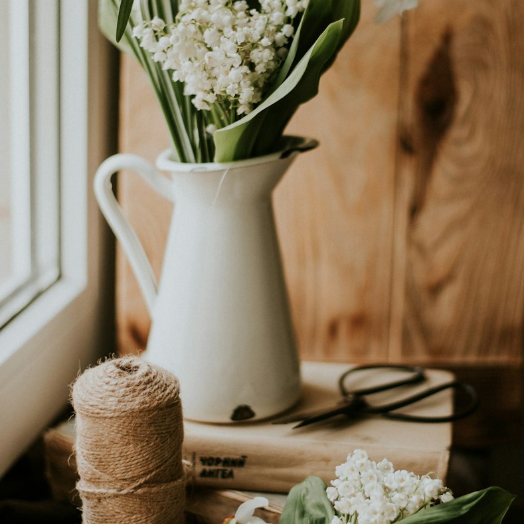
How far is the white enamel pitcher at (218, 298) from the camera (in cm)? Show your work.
Edges: (206, 163), (204, 423)
Real span across the view ≈ 25.2 cm
Span in the image = sqrt((206 - 204)^2 + (423 - 163)^2) = 260 px
Focal length ≈ 860 px
Distance from the camera = focal length * real span / span in the image = 860 * 25.2 / 260 = 83.4 cm
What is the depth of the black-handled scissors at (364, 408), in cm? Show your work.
Edges: (272, 421), (472, 412)
Real span across the view ≈ 21.4 cm
Span in the image = sqrt((472 - 272)^2 + (421 - 412)^2) = 200 px
Distance from the camera = focal length * real span / span in the image = 860 * 21.4 / 200 = 92.0 cm
